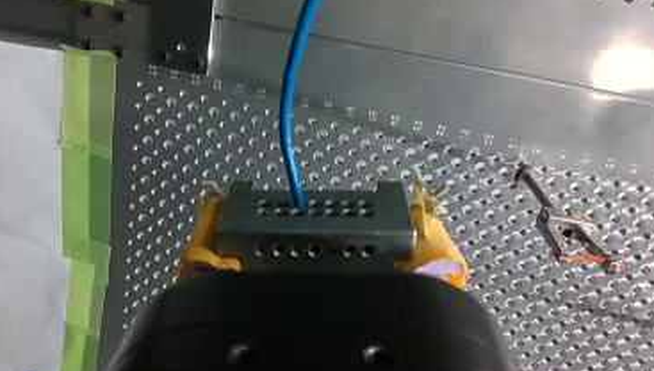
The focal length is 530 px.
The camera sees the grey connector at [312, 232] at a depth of 12 centimeters.
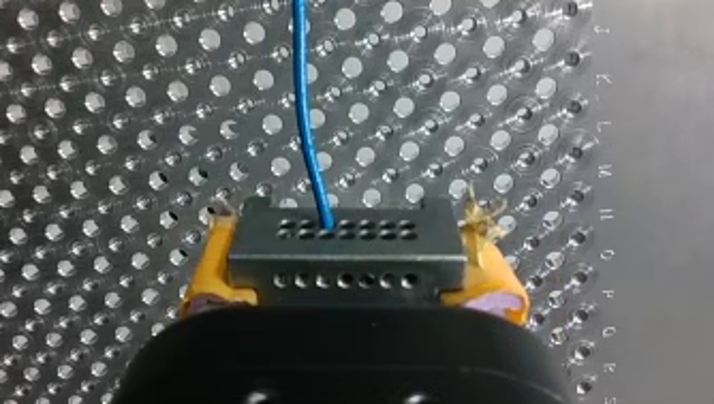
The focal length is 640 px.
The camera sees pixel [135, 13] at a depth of 28 centimeters.
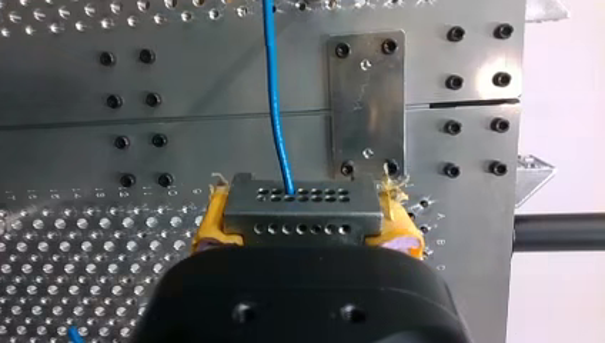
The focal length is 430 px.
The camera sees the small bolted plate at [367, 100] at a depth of 30 centimeters.
